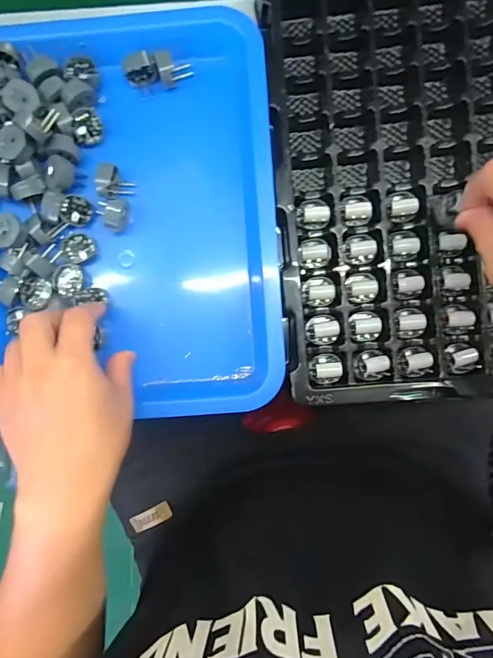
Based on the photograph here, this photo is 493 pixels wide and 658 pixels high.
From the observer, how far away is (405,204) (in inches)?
14.17

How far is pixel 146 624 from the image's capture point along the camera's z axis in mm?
294

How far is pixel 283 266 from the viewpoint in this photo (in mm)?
348

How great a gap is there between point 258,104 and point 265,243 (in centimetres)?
11.3

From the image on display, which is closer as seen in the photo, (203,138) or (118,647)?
(118,647)

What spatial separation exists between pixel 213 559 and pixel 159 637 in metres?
0.07

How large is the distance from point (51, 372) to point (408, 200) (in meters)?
0.31

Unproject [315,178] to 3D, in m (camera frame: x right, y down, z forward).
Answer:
(0.061, -0.134, 0.378)

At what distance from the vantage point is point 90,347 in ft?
0.97

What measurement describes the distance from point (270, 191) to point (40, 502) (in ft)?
0.93

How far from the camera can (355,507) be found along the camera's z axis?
0.43 metres

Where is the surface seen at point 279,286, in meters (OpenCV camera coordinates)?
(0.026, -0.035, 0.347)

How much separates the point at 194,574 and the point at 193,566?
1.3cm

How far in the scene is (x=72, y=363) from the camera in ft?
0.92

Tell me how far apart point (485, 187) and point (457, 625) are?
269 millimetres

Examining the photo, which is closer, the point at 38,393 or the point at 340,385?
the point at 38,393

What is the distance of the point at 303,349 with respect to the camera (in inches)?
13.73

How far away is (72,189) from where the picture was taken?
36.0 centimetres

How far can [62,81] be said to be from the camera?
351 millimetres

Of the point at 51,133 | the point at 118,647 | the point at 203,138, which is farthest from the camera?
the point at 203,138

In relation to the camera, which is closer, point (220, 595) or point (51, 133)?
point (220, 595)

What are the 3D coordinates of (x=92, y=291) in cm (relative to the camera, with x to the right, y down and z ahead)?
(-13.5, -3.3, 36.1)

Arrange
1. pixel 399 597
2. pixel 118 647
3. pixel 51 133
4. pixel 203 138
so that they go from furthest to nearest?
pixel 203 138 > pixel 51 133 > pixel 118 647 > pixel 399 597
